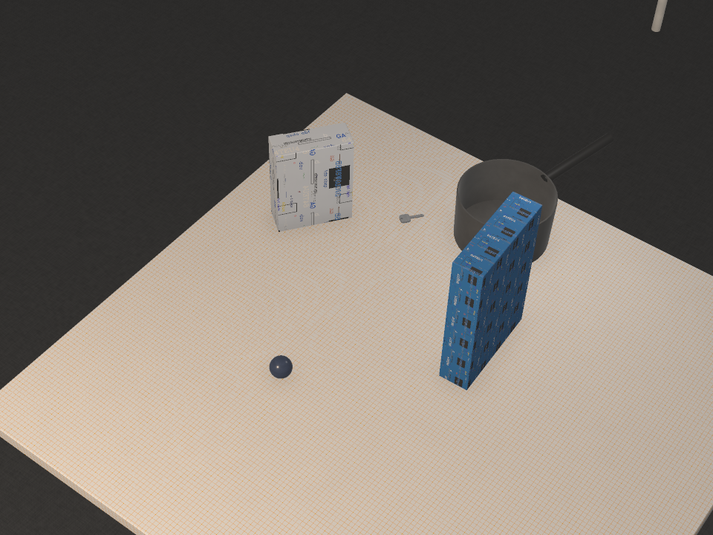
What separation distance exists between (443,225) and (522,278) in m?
0.336

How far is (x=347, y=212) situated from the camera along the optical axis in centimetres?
263.3

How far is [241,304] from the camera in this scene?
8.148 feet

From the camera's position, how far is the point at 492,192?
105.08 inches

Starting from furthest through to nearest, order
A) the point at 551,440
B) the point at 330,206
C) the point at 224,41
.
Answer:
the point at 224,41
the point at 330,206
the point at 551,440

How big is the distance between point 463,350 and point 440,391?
0.111 m

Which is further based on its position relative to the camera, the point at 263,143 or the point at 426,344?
the point at 263,143

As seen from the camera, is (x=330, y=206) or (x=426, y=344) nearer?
(x=426, y=344)

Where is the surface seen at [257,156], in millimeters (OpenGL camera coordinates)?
(-283, 317, -3669)

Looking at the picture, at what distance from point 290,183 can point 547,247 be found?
0.538 m

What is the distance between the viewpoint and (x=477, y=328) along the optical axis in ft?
7.340

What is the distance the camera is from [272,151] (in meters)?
2.483

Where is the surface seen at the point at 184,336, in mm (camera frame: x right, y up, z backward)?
(-324, -131, -2426)

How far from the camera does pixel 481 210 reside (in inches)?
104.90

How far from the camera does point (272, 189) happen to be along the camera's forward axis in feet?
8.480

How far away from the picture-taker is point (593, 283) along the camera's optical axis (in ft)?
8.338

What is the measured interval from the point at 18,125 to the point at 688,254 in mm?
1930
